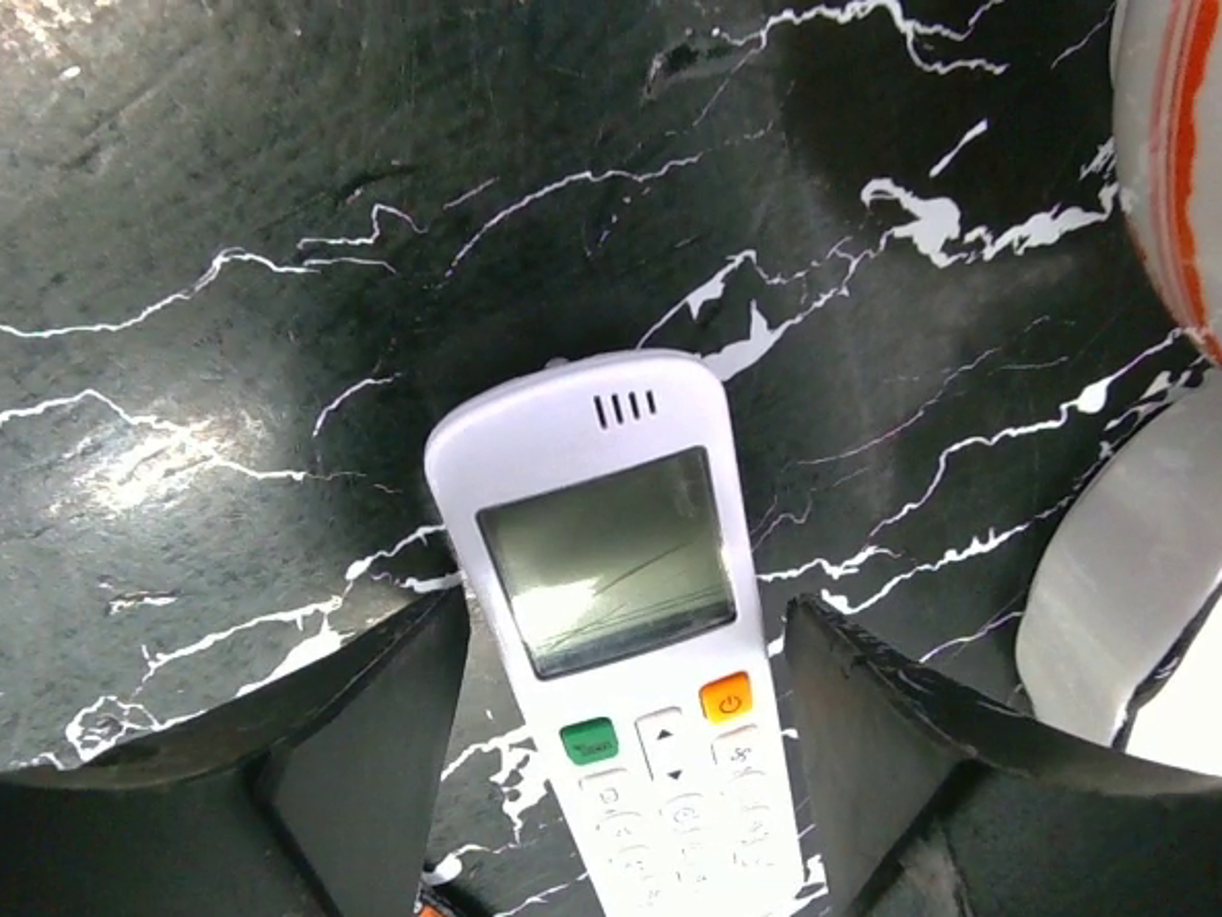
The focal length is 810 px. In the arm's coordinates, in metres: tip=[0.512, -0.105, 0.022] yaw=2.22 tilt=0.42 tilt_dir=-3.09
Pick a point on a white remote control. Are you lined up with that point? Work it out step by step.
White remote control: at (584, 483)
Going straight down, the gripper lands at: (621, 606)
Offset right in the picture ≈ -0.009 m
Offset up in the picture ≈ 0.033 m
Picture right, in the arm's axes = (cos(yaw), sin(yaw)) = (cos(2.22), sin(2.22)) = (-0.605, 0.797)
Picture up, in the arm's axes = (-sin(yaw), cos(yaw)) = (-0.797, -0.605)
Move = offset right × picture right + offset up × picture up = -0.009 × (-0.605, 0.797) + 0.033 × (-0.797, -0.605) = (-0.021, -0.027) m
Target = tip + move = (0.512, -0.105) + (-0.021, -0.027) = (0.491, -0.132) m
Distance to move = √((-0.021)² + (-0.027)²) = 0.034 m
Lined up (within 0.02 m)? 0.034 ≥ 0.02, so no
